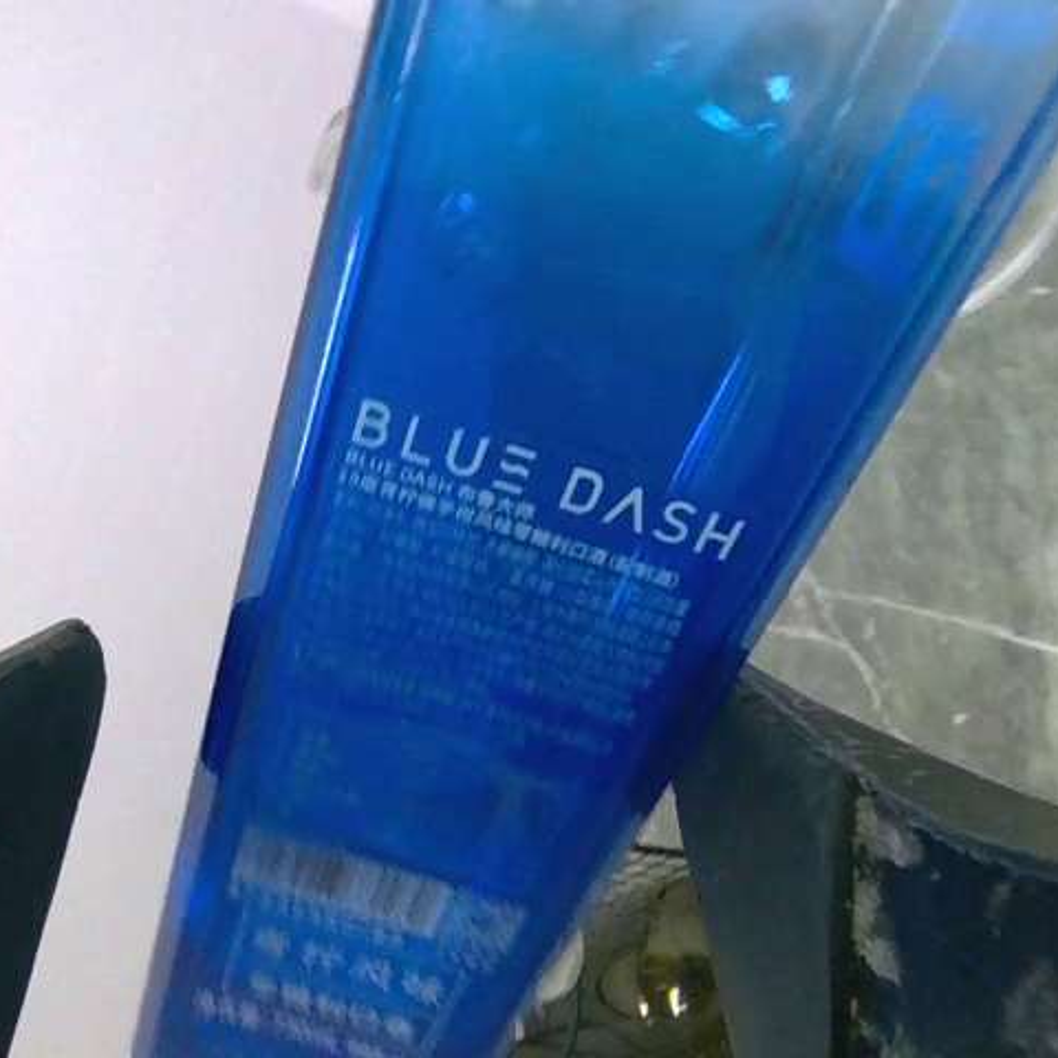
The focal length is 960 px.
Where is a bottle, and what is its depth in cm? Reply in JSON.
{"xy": [675, 199], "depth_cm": 8.8}
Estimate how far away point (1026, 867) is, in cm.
6.2
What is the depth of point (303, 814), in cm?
12.9
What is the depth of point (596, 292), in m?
0.092
